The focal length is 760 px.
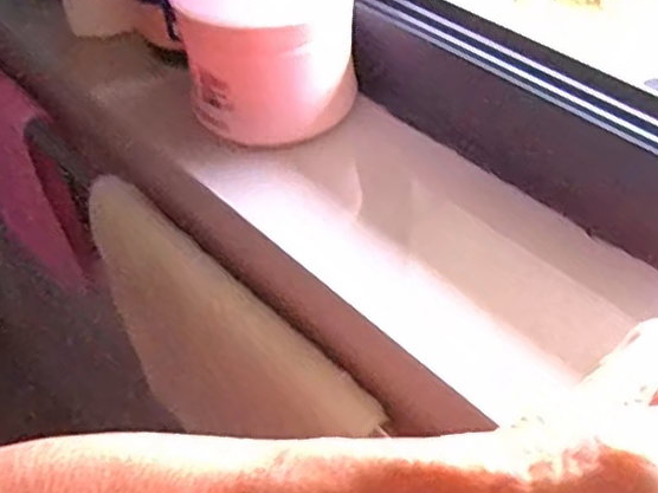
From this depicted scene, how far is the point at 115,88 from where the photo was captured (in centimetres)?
54.3

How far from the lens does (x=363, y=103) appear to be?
47.7 centimetres

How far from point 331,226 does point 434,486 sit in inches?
11.48

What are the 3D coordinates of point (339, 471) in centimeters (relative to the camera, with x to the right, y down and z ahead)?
(0.3, 6.2, 21.9)

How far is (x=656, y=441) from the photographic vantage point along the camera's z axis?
0.657ft

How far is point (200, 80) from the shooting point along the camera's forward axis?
0.43 meters

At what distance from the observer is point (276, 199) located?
460 mm

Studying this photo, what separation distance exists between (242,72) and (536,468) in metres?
0.28

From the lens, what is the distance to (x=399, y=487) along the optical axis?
210 mm

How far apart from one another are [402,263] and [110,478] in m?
0.32

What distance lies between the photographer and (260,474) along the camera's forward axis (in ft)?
0.73

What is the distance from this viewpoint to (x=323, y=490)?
0.22 metres

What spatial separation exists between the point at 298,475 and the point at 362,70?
0.30 meters

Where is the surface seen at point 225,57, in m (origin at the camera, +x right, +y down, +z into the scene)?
(-0.055, -0.102, 0.405)

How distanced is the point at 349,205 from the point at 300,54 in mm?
141

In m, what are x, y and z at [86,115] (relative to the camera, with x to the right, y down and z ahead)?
(-0.180, -0.100, 0.574)

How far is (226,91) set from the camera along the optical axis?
424 mm
